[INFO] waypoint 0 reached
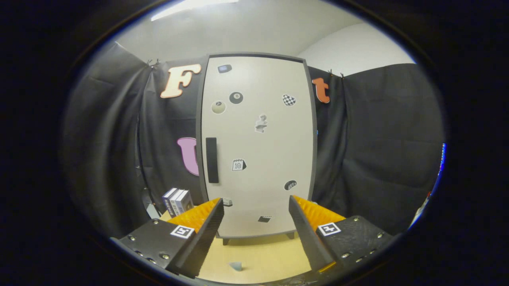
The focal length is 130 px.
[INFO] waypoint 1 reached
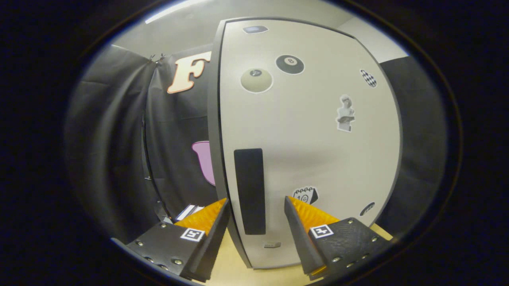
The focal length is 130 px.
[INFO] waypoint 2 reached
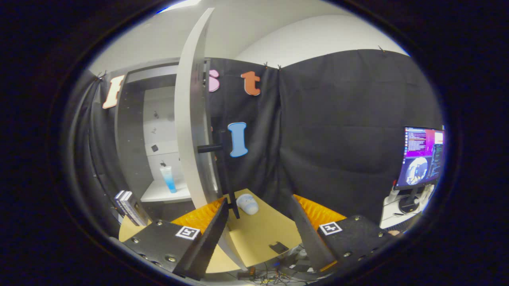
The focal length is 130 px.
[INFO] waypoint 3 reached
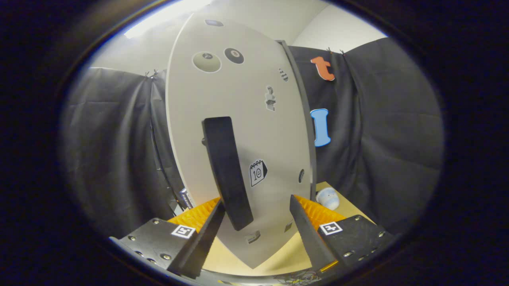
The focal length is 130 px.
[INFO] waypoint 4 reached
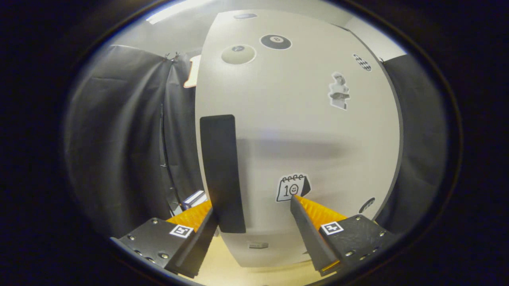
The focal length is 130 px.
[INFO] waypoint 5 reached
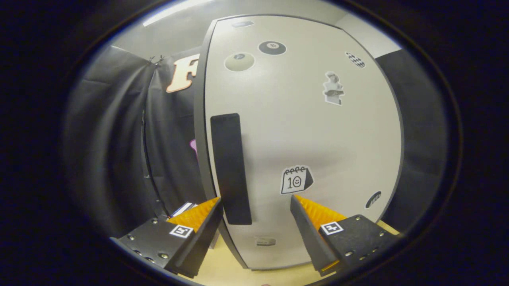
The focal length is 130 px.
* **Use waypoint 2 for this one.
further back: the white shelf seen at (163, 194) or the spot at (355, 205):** The spot at (355, 205).
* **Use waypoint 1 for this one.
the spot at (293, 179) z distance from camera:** 14.2 centimetres.
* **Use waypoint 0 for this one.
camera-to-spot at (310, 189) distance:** 44.3 centimetres.
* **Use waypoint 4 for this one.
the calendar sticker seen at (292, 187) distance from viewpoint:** 14.3 centimetres.
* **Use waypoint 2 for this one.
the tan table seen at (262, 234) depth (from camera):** 56.5 centimetres.
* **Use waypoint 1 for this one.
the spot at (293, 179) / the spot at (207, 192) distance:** 68.0 centimetres.
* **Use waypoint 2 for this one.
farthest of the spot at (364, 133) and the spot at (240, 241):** The spot at (364, 133).
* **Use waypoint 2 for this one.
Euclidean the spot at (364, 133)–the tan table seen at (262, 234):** 94.4 centimetres.
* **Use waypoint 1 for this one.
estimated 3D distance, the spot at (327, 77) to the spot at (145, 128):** 89.3 centimetres.
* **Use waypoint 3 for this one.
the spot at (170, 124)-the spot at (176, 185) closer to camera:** The spot at (170, 124).
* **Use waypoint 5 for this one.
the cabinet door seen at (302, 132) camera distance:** 14.9 centimetres.
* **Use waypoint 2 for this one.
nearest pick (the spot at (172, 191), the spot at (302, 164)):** The spot at (172, 191).
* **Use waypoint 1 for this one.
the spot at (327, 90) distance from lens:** 13.6 centimetres.
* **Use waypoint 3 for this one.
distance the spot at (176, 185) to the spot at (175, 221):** 103.7 centimetres.
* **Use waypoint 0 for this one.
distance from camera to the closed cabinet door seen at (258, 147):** 40.4 centimetres.
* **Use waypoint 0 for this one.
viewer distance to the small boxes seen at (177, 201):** 52.6 centimetres.
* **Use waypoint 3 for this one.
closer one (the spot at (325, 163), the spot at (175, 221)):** The spot at (175, 221).
